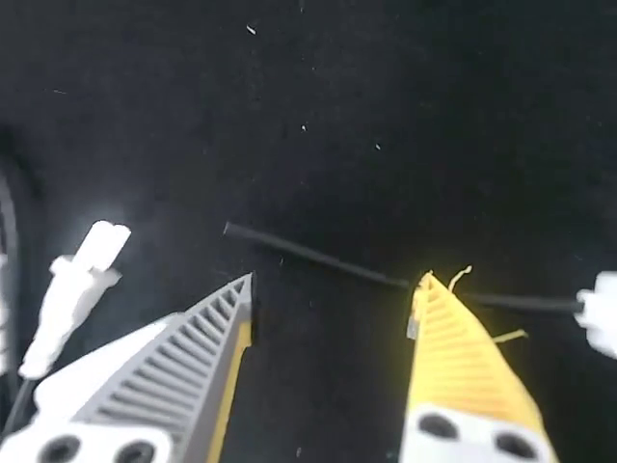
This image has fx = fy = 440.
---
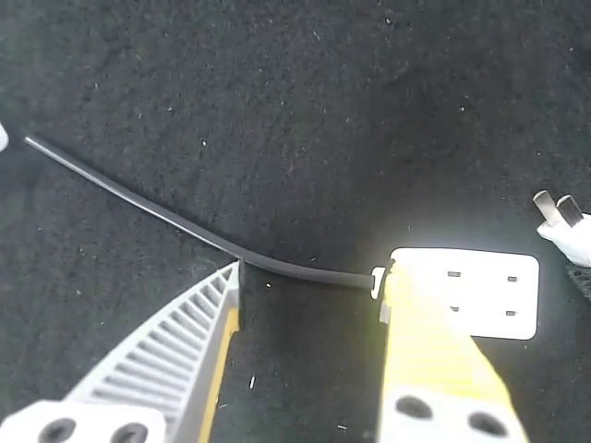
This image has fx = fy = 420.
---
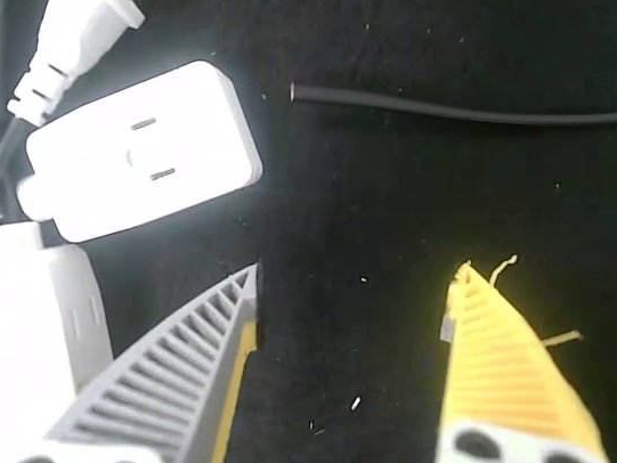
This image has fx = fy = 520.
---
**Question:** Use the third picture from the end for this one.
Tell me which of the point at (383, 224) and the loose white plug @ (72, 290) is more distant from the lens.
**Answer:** The point at (383, 224).

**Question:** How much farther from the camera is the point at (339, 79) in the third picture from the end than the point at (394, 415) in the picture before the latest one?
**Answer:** 0.095 m.

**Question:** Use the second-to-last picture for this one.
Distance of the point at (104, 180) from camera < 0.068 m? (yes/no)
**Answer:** No.

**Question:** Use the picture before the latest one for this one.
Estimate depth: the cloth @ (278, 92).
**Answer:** 0.164 m.

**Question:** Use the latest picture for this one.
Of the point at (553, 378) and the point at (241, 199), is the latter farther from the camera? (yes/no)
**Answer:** Yes.

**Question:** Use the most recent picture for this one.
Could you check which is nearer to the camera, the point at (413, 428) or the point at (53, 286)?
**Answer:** The point at (53, 286).

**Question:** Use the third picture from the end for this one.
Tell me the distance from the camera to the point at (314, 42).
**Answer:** 0.168 m.

